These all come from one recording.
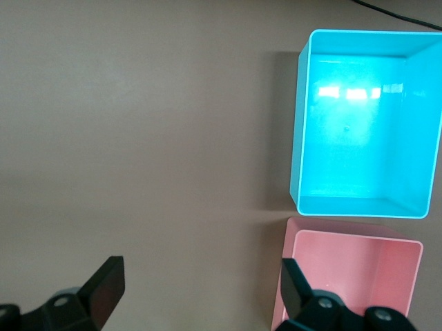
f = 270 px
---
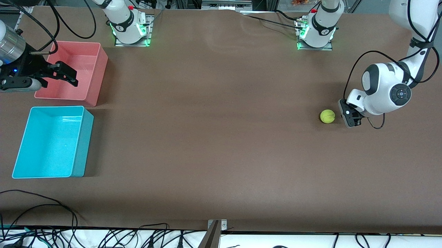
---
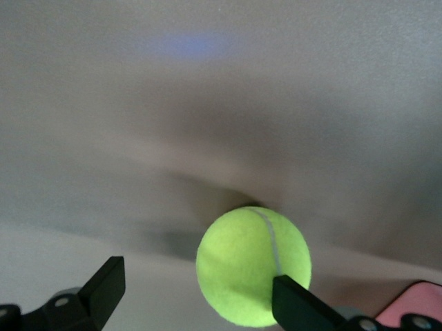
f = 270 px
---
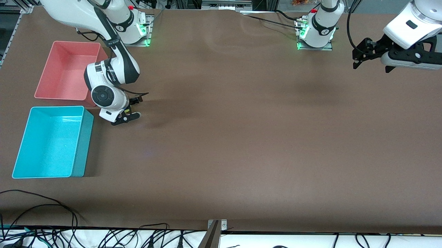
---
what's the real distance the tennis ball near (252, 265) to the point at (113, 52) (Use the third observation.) About 121 mm
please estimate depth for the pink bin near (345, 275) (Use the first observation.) About 599 mm
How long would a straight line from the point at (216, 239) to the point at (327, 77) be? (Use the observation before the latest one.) About 102 mm
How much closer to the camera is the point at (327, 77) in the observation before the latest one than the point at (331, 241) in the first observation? 455 mm
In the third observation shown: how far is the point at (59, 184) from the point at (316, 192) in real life About 151 mm
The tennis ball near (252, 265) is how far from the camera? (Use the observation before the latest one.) About 135 mm
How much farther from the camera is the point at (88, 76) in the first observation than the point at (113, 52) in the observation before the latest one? 425 mm
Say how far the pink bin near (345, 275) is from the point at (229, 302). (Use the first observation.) About 271 mm
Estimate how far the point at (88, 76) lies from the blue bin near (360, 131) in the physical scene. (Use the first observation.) About 575 mm
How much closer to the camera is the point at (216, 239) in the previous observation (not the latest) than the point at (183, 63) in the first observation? 391 mm
